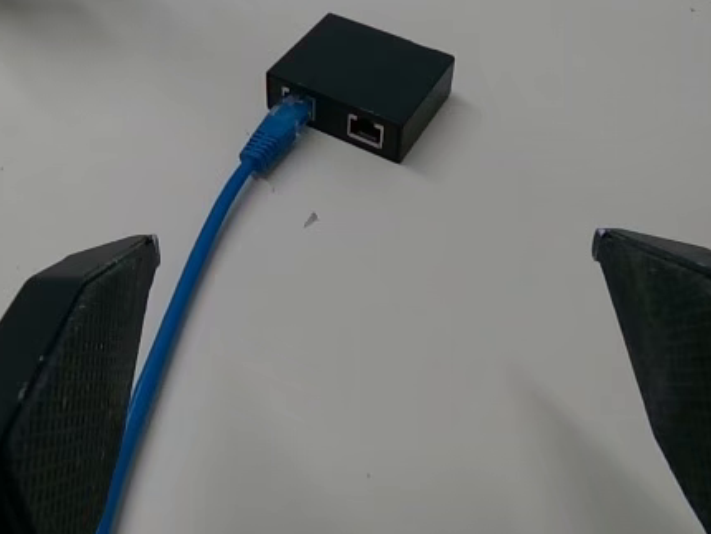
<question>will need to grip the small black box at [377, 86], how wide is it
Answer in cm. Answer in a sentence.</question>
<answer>The small black box at [377, 86] has a width of 5.5 centimetres.</answer>
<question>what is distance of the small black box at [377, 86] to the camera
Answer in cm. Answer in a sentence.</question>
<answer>Relative to the camera, the small black box at [377, 86] sits at a depth of 21.6 centimetres.</answer>
